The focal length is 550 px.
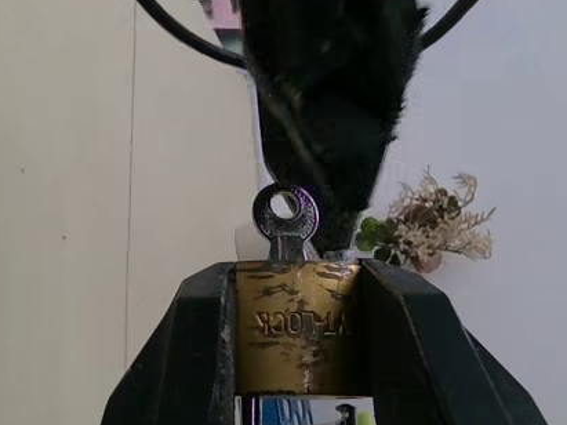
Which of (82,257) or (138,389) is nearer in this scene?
(138,389)

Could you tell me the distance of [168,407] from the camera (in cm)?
6.2

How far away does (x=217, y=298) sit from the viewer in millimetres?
80

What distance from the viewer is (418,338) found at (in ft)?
0.231

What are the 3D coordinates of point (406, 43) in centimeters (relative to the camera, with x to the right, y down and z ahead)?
(1.7, -2.4, 7.9)

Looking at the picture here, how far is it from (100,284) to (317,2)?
0.292 m

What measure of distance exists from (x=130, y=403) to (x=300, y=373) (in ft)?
0.109

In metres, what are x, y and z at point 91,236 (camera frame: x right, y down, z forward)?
(-0.122, 0.015, 0.336)

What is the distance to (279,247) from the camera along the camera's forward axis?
0.335 ft

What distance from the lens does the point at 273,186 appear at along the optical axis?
10.3 centimetres

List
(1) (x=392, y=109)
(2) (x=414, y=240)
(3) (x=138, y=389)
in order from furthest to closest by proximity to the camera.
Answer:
(2) (x=414, y=240)
(1) (x=392, y=109)
(3) (x=138, y=389)

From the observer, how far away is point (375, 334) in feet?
0.290

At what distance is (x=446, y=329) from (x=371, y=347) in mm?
19

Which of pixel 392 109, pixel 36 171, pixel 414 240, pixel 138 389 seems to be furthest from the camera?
pixel 414 240

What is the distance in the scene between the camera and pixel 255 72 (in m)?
0.090

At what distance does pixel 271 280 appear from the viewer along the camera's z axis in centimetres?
9.2

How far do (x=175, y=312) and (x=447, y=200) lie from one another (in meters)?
0.659

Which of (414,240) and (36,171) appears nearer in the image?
(36,171)

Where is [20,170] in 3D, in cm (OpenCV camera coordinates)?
(-14.2, -2.3, 28.0)

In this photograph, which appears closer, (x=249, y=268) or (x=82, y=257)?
(x=249, y=268)

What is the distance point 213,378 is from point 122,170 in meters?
0.360

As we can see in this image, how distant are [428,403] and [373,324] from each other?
2.6 cm

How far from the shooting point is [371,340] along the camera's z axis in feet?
0.295
